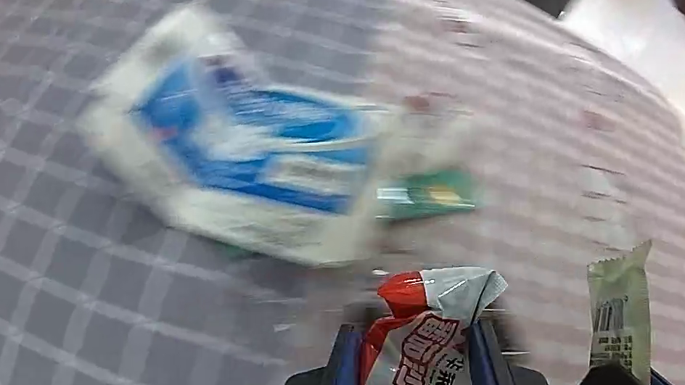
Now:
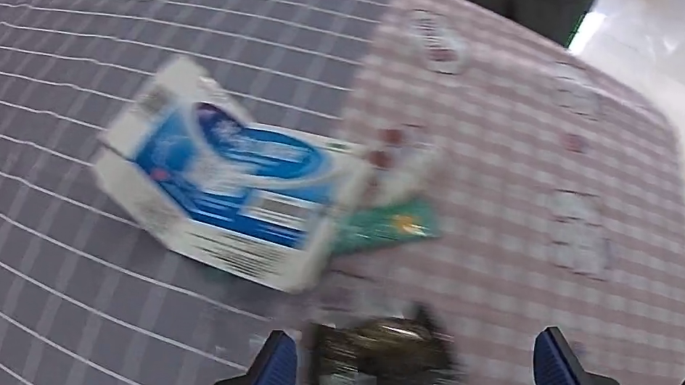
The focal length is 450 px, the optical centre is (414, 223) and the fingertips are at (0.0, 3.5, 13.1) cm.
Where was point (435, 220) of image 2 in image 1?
[473, 191]
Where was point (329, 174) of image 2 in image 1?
[368, 135]
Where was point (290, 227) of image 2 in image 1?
[325, 193]
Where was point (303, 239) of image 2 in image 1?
[345, 204]
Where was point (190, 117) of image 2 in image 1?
[195, 75]
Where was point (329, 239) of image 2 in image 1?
[372, 206]
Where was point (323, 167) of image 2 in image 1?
[359, 127]
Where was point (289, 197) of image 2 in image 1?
[323, 159]
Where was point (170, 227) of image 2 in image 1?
[175, 194]
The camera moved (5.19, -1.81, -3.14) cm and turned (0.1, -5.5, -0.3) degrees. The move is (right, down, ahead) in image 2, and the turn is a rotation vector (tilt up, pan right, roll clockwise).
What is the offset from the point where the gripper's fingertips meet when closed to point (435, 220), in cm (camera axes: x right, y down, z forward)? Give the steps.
In image 1: (473, 191)
Lens distortion: small
Corrected for the turn = (473, 191) rotated by (-0.1, 5.5, 0.3) degrees = (518, 192)
Shift in x = 518 - 435 = 83 px
Pixels from centre = 518 - 414 = 104 px
Depth = (focal length * move right - pixels from centre * move ahead) / shift = (450 * 5.19 - 104 * (-3.14)) / 83 = (2335.5 - (-326.56)) / 83 = 2662.06 / 83 = 32.1 cm
Right of the camera = (x - centre x) * depth / focal length = (435 - 414) * 32.1 / 450 = 1.5 cm
Down from the camera = (y - centre y) * depth / focal length = (220 - 223) * 32.1 / 450 = -0.2 cm
From the fingertips = (right, down, depth) - fingertips = (1.5, -0.2, 32.1) - (0.0, 3.5, 13.1) = (1.5, -3.7, 19.0) cm
Between the fingers? no
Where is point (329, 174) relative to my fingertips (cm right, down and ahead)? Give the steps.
In image 1: (368, 135)
Lens distortion: small
Corrected for the turn = (368, 135) rotated by (-0.1, 5.5, 0.3) degrees = (412, 136)
Shift in x = 412 - 329 = 83 px
Pixels from centre = 412 - 414 = -2 px
Depth = (focal length * move right - pixels from centre * move ahead) / shift = (450 * 5.19 - (-2) * (-3.14)) / 83 = (2335.5 - 6.28) / 83 = 2329.22 / 83 = 28.1 cm
Right of the camera = (x - centre x) * depth / focal length = (329 - 414) * 28.1 / 450 = -5.3 cm
Down from the camera = (y - centre y) * depth / focal length = (174 - 223) * 28.1 / 450 = -3.1 cm
From the fingertips = (right, down, depth) - fingertips = (-5.3, -3.1, 28.1) - (0.0, 3.5, 13.1) = (-5.3, -6.6, 15.0) cm
Between the fingers? no
